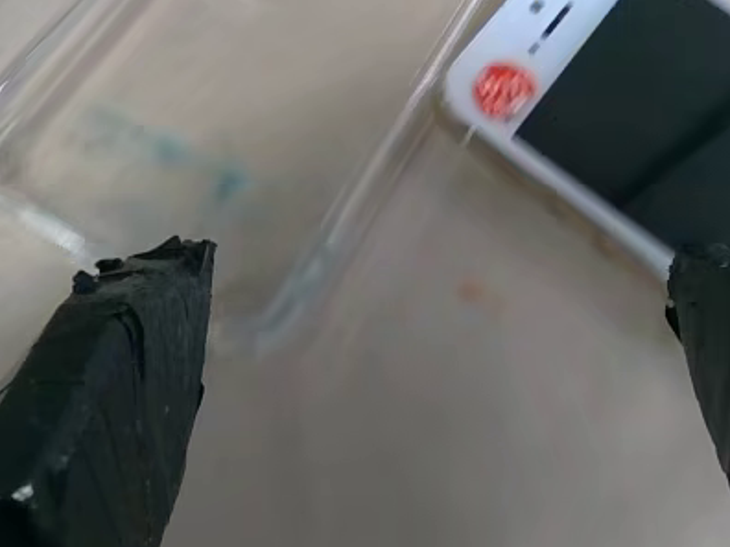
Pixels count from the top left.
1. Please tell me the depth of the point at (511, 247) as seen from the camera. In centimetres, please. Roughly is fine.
12 centimetres
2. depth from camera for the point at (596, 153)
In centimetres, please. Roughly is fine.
12 centimetres
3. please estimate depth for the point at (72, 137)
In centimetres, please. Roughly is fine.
12 centimetres
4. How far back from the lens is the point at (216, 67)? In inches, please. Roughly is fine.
5 inches
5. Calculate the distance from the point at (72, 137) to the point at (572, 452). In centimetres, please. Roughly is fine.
9 centimetres
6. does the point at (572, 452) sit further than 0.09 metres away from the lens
Yes
